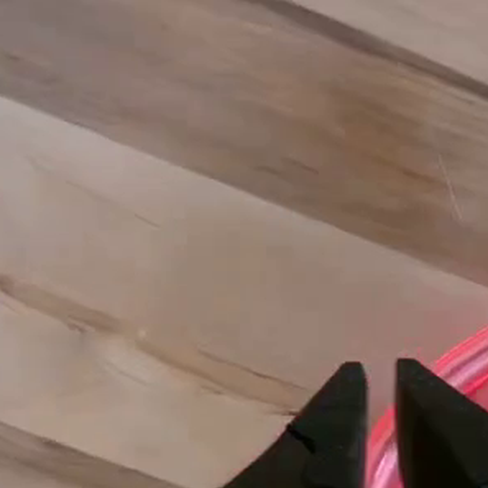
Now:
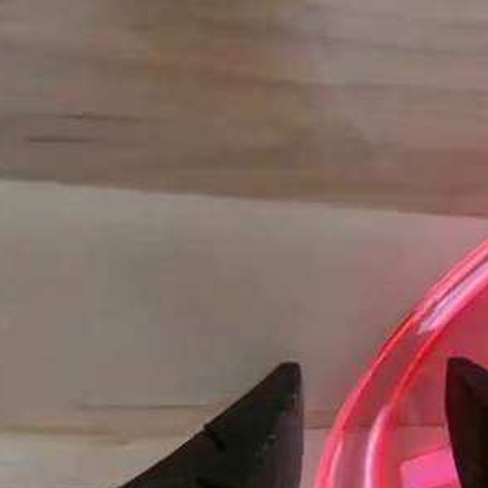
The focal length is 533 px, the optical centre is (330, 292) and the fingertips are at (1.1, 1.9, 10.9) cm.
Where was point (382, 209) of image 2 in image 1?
[455, 274]
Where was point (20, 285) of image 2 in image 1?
[207, 253]
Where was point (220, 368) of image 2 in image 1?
[306, 355]
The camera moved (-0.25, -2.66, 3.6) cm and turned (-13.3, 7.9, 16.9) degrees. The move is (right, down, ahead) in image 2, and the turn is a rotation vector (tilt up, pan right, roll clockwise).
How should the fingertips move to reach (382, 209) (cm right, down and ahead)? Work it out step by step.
Same point in image 1: (455, 274)
Lens distortion: small
Without the rotation = (455, 274) rotated by (13.3, -7.9, -16.9) degrees = (355, 124)
Shift in y = 124 - 209 = -85 px
Pixels from centre = 124 - 292 = -168 px
Depth = (focal length * move down - pixels from centre * move ahead) / shift = (533 * (-2.66) - (-168) * 3.6) / (-85) = (-1417.78 - (-604.8)) / (-85) = -812.98 / (-85) = 9.6 cm
Right of the camera = (x - centre x) * depth / focal length = (382 - 330) * 9.6 / 533 = 0.9 cm
Down from the camera = (y - centre y) * depth / focal length = (209 - 292) * 9.6 / 533 = -1.5 cm
From the fingertips = (right, down, depth) - fingertips = (0.9, -1.5, 9.6) - (1.1, 1.9, 10.9) = (-0.2, -3.4, -1.3) cm
Between the fingers? no
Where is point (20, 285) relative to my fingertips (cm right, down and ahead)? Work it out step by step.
Same point in image 1: (207, 253)
Lens distortion: small
Without the rotation = (207, 253) rotated by (13.3, -7.9, -16.9) degrees = (95, 174)
Shift in y = 174 - 285 = -111 px
Pixels from centre = 174 - 292 = -118 px
Depth = (focal length * move down - pixels from centre * move ahead) / shift = (533 * (-2.66) - (-118) * 3.6) / (-111) = (-1417.78 - (-424.8)) / (-111) = -992.98 / (-111) = 8.9 cm
Right of the camera = (x - centre x) * depth / focal length = (20 - 330) * 8.9 / 533 = -5.2 cm
Down from the camera = (y - centre y) * depth / focal length = (285 - 292) * 8.9 / 533 = -0.1 cm
From the fingertips = (right, down, depth) - fingertips = (-5.2, -0.1, 8.9) - (1.1, 1.9, 10.9) = (-6.3, -2.0, -2.0) cm
Between the fingers? no
